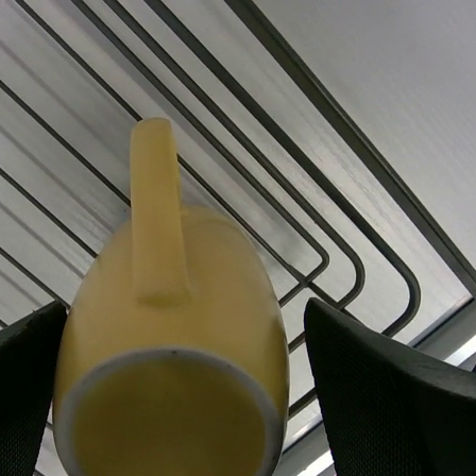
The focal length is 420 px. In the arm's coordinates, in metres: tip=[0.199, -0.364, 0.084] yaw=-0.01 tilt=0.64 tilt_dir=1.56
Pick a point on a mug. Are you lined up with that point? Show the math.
Mug: at (172, 374)
Spot straight below the gripper: (182, 308)
Offset right in the picture ≈ -0.002 m
Offset up in the picture ≈ 0.005 m (measured parallel to the ground, though from here the point appears below the landing spot)
Picture right, in the arm's axes = (cos(yaw), sin(yaw)) = (cos(-0.01), sin(-0.01)) = (1.000, -0.010)
Picture up, in the arm's axes = (-sin(yaw), cos(yaw)) = (0.010, 1.000)
Move = offset right × picture right + offset up × picture up = -0.002 × (1.000, -0.010) + 0.005 × (0.010, 1.000) = (-0.002, 0.005) m
Goal = tip + move = (0.199, -0.364) + (-0.002, 0.005) = (0.197, -0.359) m
Distance to move = √((-0.002)² + 0.005²) = 0.005 m
Lined up (within 0.02 m)? 0.005 < 0.02, so yes
